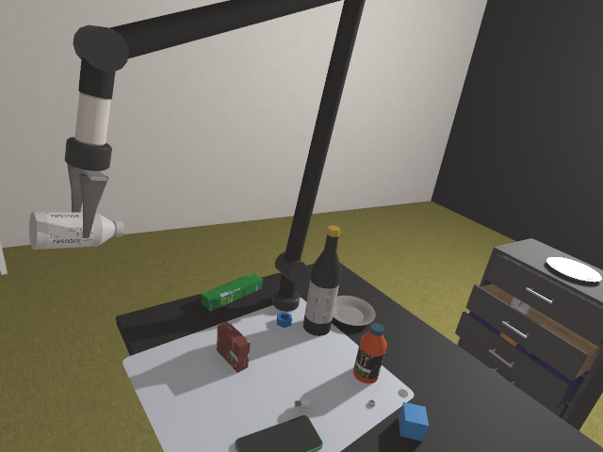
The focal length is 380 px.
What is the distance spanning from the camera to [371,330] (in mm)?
852

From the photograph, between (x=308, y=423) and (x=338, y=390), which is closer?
(x=308, y=423)

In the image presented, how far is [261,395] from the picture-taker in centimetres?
81.9

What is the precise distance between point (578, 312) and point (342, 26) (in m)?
1.397

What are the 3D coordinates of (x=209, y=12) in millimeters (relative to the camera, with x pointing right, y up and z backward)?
(-156, 362, -646)

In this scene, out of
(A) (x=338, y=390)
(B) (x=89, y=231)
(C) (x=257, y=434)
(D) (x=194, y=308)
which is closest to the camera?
(B) (x=89, y=231)

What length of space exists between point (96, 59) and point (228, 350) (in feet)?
2.074

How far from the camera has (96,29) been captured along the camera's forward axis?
1.771 feet

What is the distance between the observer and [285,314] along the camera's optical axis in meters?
1.051

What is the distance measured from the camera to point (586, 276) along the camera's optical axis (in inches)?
62.56

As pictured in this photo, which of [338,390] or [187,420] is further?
[338,390]

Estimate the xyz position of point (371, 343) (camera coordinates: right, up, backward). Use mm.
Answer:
(157, -262, -850)

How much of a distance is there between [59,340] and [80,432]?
597 millimetres

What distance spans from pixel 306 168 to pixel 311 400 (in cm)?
54.2

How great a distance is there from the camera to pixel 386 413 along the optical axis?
0.816 m

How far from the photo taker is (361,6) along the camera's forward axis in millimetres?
847

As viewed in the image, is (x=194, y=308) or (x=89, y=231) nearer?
(x=89, y=231)

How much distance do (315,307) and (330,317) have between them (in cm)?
5.6

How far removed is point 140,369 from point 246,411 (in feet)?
0.842

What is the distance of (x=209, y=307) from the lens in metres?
1.049

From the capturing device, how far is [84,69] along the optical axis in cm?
57.0

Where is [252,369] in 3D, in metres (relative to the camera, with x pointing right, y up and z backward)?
(-0.114, -0.332, -0.880)

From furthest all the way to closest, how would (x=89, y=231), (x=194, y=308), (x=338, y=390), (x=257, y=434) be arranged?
(x=194, y=308)
(x=338, y=390)
(x=257, y=434)
(x=89, y=231)
